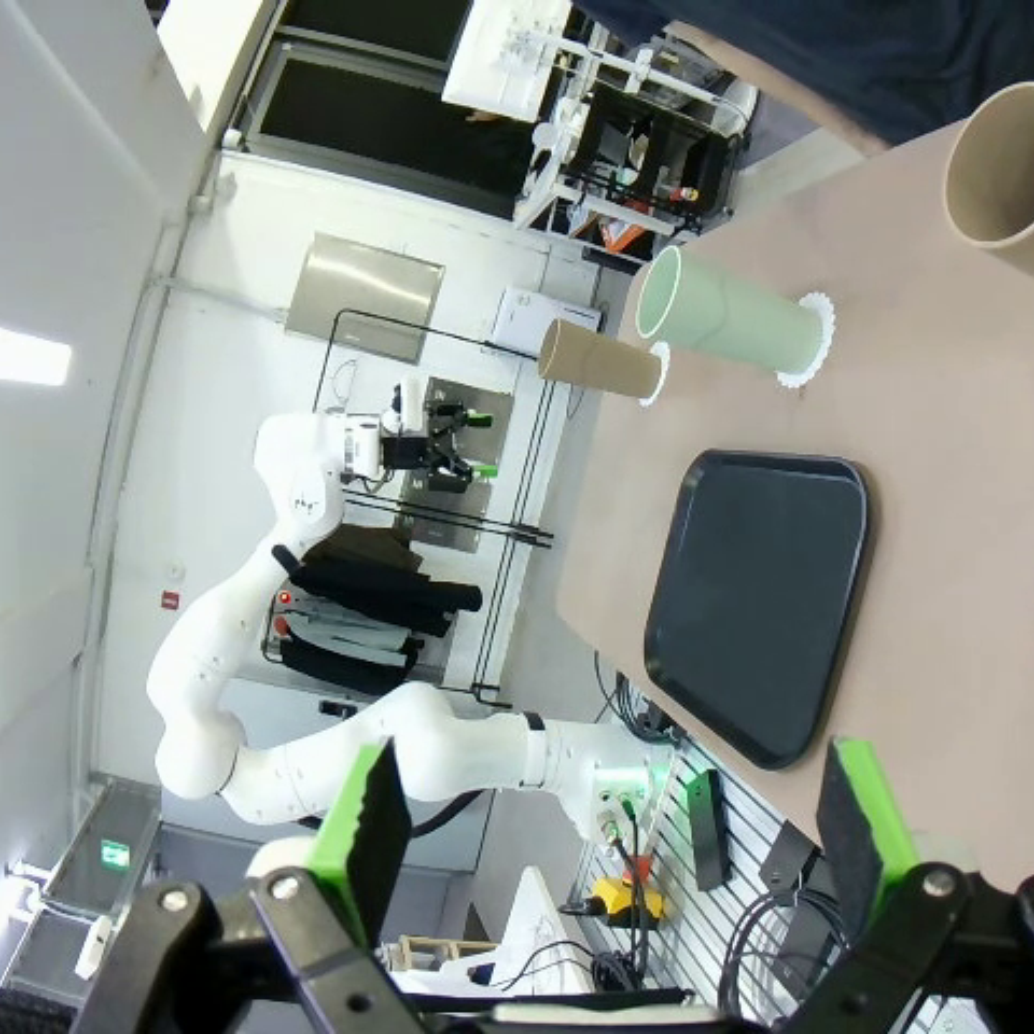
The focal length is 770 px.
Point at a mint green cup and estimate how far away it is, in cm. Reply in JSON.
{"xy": [699, 306], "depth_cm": 64.2}
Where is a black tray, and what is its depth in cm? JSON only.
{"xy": [755, 593], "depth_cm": 70.7}
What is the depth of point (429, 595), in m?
4.334
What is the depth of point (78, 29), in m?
2.066
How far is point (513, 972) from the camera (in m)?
1.242
